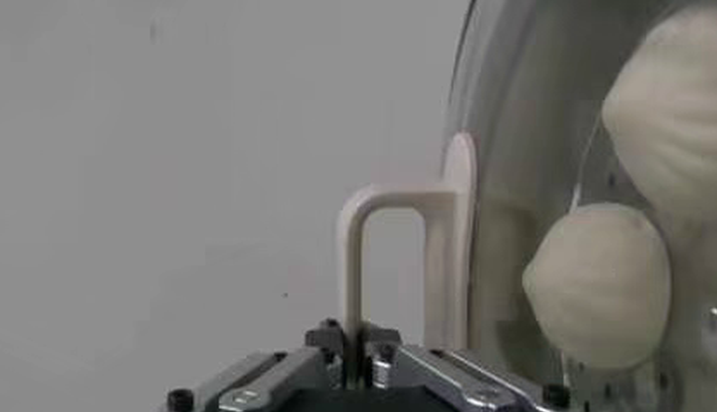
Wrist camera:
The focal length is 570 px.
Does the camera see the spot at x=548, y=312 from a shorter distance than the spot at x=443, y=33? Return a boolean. true
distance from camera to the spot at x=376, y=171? 521 millimeters, roughly.
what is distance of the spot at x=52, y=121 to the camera Estimated at 496 millimeters.
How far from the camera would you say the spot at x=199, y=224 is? 513 millimeters, roughly.
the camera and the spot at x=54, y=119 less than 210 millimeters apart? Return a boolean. false
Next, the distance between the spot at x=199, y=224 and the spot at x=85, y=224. roughly 106 millimeters
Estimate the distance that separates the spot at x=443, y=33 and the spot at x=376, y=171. Best guess: 138 millimeters.
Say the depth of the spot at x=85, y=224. Somewhere near 506 millimeters.
